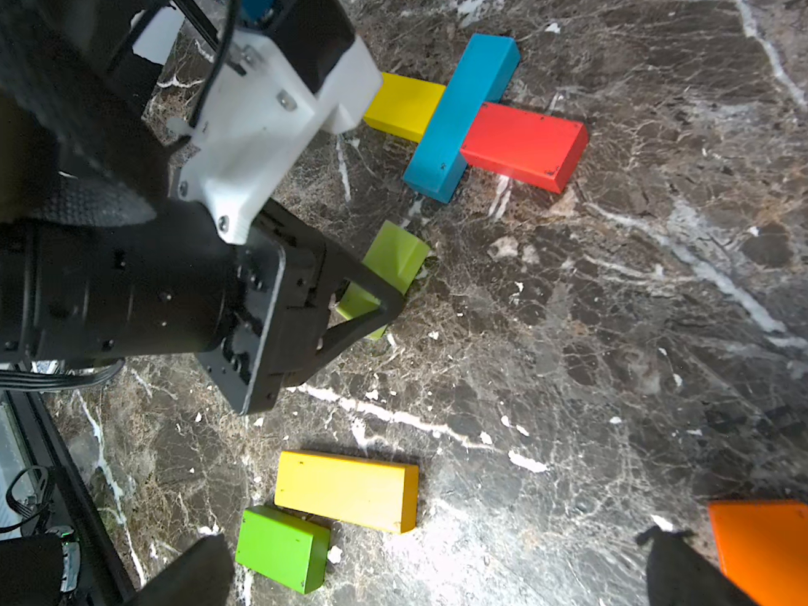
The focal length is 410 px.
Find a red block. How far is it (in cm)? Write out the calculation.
Location: (528, 147)
Endpoints: (471, 126), (578, 161)
Size in the image = sqrt((578 - 471)^2 + (161 - 126)^2) = 113 px
True size: about 6.2 cm
Distance = focal length * true size / size in the image = 410 * 6.2 / 113 = 22.5 cm
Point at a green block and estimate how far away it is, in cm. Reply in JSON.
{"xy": [282, 549], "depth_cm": 23.7}
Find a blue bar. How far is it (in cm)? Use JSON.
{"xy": [491, 57], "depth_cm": 23.3}
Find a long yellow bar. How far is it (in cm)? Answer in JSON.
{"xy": [364, 492], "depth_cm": 21.8}
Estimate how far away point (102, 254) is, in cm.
12.4
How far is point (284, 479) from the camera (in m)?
0.25
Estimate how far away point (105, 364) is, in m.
0.14
